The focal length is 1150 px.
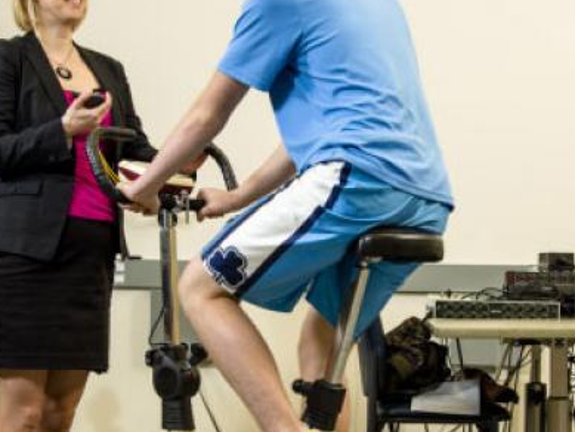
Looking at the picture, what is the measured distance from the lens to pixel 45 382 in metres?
2.52

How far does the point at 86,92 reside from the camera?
239cm

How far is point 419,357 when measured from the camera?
3.71m

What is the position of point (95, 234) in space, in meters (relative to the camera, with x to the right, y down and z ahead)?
(-0.42, 0.04, 2.53)

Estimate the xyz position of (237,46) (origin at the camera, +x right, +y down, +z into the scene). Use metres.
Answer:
(-0.09, -0.29, 2.01)

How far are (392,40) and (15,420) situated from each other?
3.78 ft

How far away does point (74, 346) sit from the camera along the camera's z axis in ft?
8.13

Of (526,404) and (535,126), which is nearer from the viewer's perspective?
(526,404)

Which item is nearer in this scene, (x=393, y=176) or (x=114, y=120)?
(x=393, y=176)

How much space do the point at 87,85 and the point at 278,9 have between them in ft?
2.71

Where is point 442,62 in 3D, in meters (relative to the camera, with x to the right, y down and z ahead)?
(0.65, -0.65, 4.96)

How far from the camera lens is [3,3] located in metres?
4.98

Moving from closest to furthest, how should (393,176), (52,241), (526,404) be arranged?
(393,176) < (52,241) < (526,404)

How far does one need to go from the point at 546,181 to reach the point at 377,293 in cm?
302

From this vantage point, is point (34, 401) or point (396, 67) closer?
point (396, 67)

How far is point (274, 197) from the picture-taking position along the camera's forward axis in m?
1.97

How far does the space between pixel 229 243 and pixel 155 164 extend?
0.77 feet

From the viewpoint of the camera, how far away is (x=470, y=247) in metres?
4.91

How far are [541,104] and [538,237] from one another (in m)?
0.56

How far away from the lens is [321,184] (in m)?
1.92

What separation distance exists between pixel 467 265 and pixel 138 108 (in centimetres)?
154

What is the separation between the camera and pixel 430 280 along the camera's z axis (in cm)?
485

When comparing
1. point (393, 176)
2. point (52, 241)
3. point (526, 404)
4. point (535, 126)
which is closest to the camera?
point (393, 176)
